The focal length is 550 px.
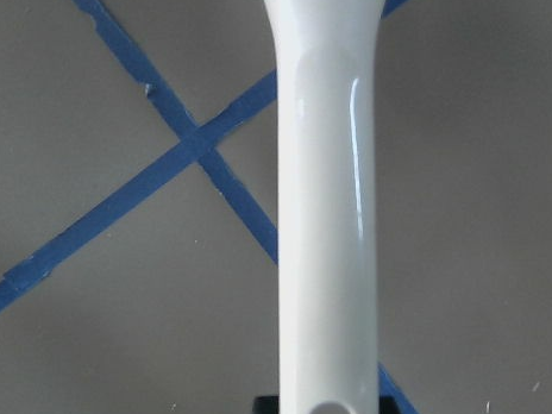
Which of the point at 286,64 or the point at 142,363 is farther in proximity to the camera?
the point at 142,363

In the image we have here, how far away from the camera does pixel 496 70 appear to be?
229 mm

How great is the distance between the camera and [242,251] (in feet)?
0.79

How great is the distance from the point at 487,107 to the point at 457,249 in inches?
2.46

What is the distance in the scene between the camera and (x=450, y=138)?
0.767 feet

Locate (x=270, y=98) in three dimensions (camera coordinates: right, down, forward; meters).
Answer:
(-0.002, -0.045, 0.228)

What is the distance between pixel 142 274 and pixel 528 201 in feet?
0.57

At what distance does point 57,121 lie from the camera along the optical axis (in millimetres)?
228

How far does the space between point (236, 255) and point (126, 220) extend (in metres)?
0.05

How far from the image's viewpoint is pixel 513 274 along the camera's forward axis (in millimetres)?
246

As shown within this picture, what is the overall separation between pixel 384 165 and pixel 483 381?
0.377ft

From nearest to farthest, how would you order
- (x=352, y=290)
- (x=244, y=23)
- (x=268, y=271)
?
(x=352, y=290), (x=244, y=23), (x=268, y=271)

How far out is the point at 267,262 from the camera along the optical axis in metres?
0.24

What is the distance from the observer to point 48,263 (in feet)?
0.79

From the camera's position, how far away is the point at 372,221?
134 millimetres

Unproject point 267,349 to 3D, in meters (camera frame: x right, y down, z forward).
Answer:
(-0.004, 0.065, 0.250)

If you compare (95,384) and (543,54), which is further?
(95,384)

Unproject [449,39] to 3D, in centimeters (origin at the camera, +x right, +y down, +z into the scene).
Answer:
(7.1, -6.8, 22.6)

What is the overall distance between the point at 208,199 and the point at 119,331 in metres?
0.07

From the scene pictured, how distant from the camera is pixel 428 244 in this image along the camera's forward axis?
24.2cm

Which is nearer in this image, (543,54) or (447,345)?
(543,54)

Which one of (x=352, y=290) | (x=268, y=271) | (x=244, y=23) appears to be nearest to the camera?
(x=352, y=290)

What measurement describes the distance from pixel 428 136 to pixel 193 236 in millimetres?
109
